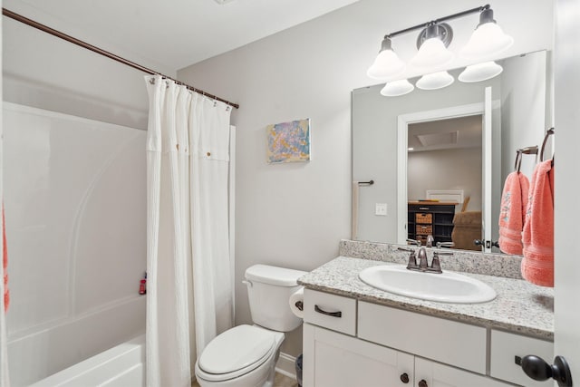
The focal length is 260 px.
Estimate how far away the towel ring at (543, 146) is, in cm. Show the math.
Edges: (552, 127), (539, 161)
Real size ≈ 13.9 cm
Size in the image = √((552 - 539)² + (161 - 127)²) = 36 px
Distance = focal length × real size / size in the image = 260 × 13.9 / 36 = 100.4 cm
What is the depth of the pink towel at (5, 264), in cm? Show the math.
Edges: (3, 204), (5, 311)
Real size ≈ 33.4 cm
Size in the image = √((5 - 3)² + (311 - 204)²) = 107 px
Distance = focal length × real size / size in the image = 260 × 33.4 / 107 = 81.2 cm
